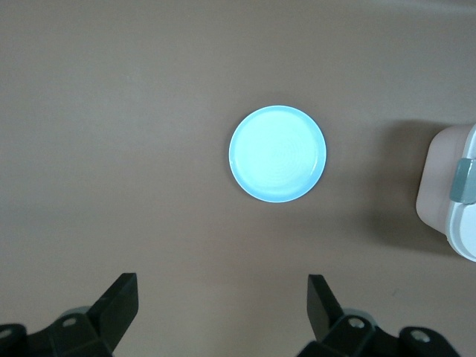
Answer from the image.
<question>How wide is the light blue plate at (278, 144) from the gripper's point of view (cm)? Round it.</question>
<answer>Maybe 19 cm.</answer>
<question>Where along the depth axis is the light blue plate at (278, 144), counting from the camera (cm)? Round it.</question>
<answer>Somewhere near 56 cm.</answer>
